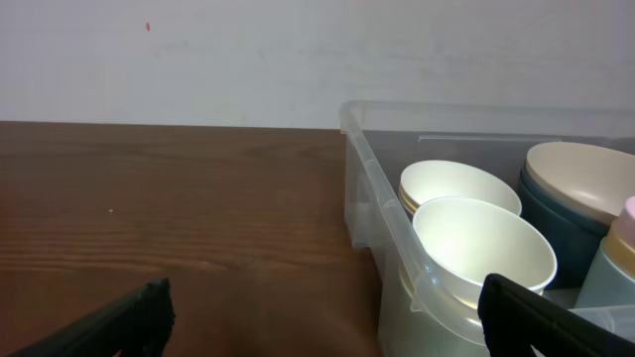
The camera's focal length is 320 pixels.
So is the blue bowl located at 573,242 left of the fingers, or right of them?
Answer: Right
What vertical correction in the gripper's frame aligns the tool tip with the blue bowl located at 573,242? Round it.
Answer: 11 centimeters down
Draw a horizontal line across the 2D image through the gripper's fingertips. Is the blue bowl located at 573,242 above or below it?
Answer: Above
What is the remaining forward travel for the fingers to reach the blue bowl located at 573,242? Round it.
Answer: Around 17 centimeters
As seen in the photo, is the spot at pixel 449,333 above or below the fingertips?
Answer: Below
